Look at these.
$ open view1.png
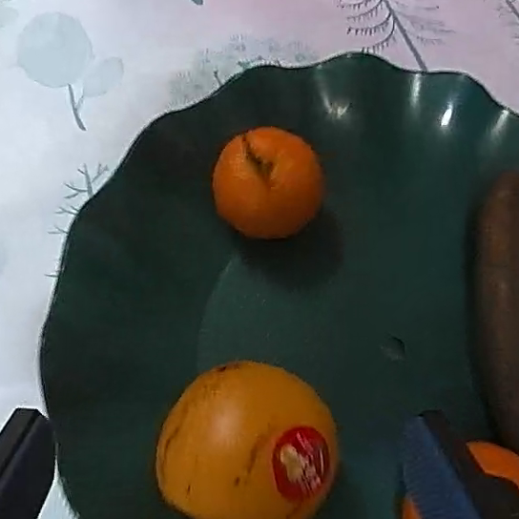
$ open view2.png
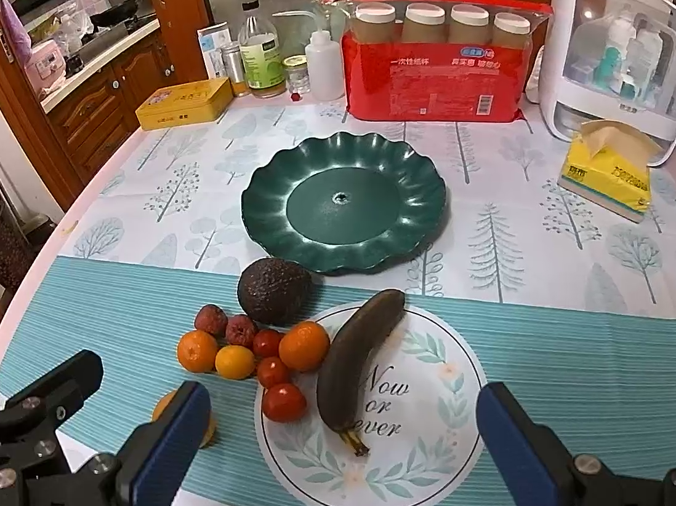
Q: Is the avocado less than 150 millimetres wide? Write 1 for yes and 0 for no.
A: 1
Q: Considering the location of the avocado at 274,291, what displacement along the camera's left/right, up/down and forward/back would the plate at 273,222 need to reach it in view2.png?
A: right by 21 millimetres, then down by 77 millimetres, then back by 105 millimetres
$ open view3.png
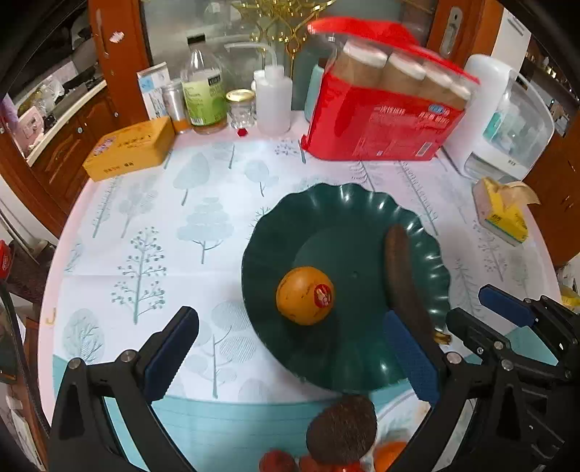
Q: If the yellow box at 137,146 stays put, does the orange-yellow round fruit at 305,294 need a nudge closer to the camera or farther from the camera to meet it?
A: farther
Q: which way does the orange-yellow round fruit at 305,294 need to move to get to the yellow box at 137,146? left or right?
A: left
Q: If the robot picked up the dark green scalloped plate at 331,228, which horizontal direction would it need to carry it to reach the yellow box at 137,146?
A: left
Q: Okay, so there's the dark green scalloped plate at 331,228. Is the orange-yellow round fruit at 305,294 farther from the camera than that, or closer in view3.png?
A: closer
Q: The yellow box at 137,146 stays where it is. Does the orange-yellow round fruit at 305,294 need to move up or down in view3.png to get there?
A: up
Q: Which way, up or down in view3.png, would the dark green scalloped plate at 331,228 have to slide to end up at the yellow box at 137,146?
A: up
